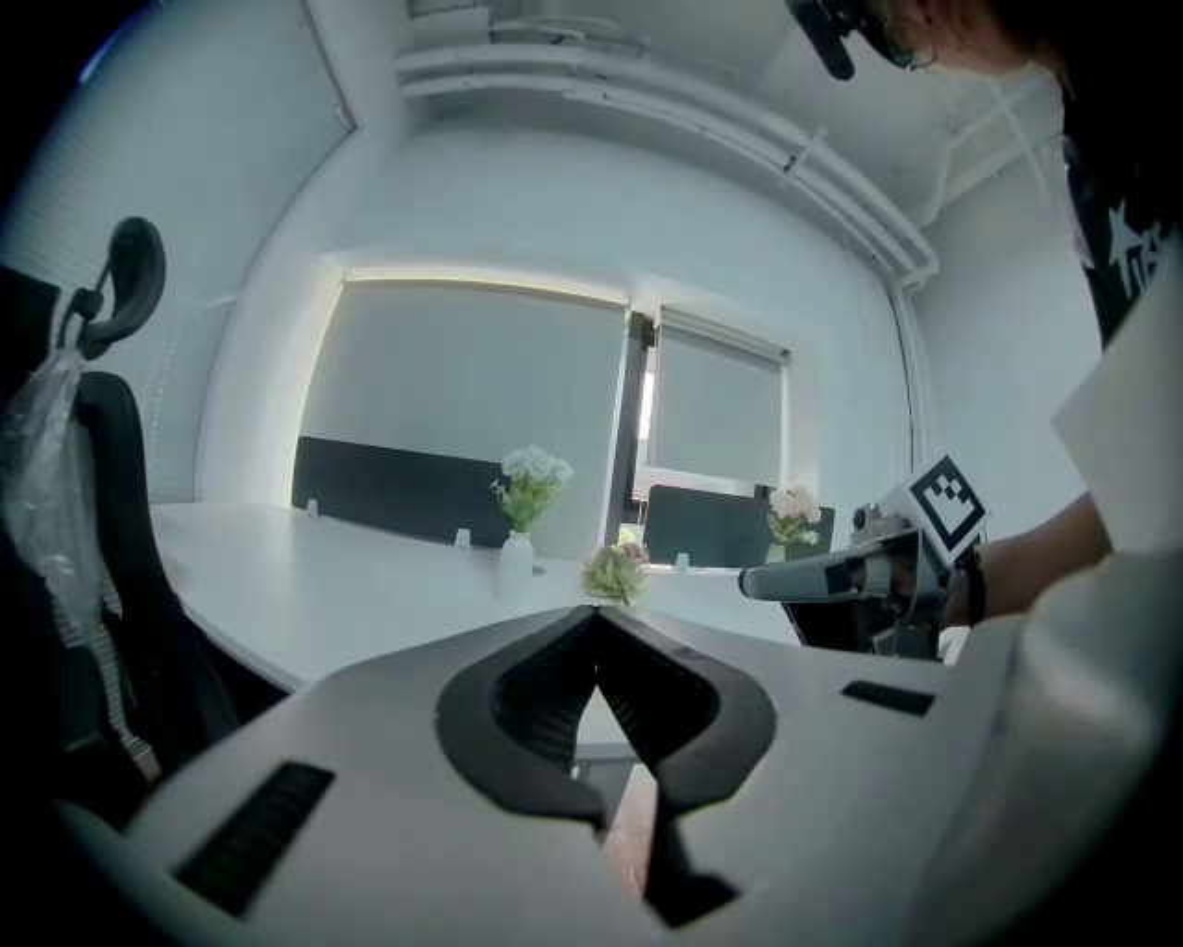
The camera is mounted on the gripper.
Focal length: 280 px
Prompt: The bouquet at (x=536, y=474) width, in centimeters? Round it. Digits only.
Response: 11

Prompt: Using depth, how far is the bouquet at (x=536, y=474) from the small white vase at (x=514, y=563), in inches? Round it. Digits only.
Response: 6

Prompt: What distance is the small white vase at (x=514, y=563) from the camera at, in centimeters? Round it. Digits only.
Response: 47

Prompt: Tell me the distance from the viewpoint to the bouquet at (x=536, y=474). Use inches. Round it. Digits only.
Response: 19

